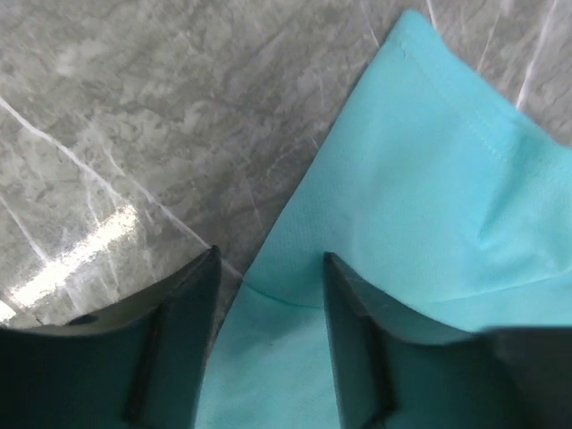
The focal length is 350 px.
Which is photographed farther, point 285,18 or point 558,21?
point 558,21

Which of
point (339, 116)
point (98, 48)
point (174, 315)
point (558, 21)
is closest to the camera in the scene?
point (174, 315)

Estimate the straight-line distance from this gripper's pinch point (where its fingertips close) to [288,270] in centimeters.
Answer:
1.7

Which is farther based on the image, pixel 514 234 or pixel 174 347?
pixel 514 234

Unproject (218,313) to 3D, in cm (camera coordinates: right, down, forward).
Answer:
(-3.0, 4.4, 15.8)

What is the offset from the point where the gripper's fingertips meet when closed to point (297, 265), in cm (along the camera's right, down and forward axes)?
(1.2, 0.5, 1.4)

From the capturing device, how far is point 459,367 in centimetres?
3.9

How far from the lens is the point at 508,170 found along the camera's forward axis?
0.184m

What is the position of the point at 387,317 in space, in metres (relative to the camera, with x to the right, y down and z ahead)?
(0.024, 0.023, 0.080)

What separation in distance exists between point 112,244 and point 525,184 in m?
0.209

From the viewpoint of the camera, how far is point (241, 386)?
0.165 m

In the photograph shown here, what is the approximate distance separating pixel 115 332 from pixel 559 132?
229 millimetres

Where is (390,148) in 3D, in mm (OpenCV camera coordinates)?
(50, -32, 166)

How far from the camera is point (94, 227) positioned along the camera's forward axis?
140 millimetres

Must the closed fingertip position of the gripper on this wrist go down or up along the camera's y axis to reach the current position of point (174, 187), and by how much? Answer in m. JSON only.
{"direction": "up", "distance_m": 0.030}

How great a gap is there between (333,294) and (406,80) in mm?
109

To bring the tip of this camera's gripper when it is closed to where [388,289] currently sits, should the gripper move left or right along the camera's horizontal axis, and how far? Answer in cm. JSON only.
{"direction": "right", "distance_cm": 5.8}

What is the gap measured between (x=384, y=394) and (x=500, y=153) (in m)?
0.167

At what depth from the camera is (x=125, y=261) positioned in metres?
0.145

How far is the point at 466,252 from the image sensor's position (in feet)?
0.607

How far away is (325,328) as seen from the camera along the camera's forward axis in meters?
0.171

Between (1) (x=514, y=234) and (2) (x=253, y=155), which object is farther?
(1) (x=514, y=234)

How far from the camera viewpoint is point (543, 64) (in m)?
0.180

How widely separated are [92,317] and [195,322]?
36 millimetres

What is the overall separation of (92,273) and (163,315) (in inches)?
3.10

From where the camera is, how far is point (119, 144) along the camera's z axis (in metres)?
0.138

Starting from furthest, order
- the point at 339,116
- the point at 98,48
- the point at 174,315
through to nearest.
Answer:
the point at 339,116
the point at 98,48
the point at 174,315
